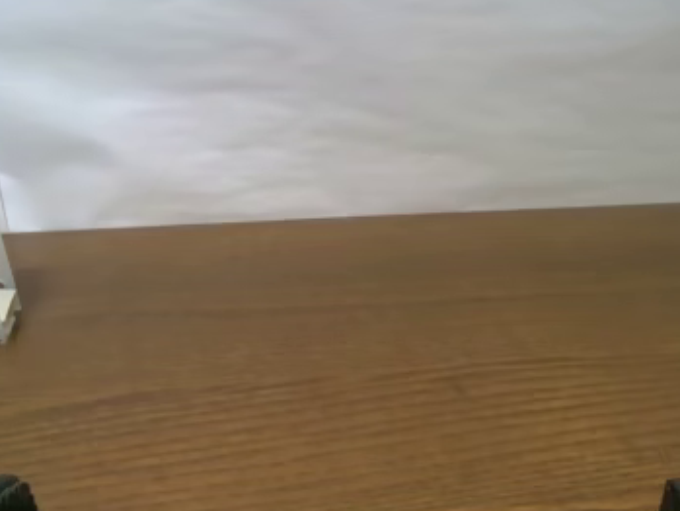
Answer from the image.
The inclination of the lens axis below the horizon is 26 deg.
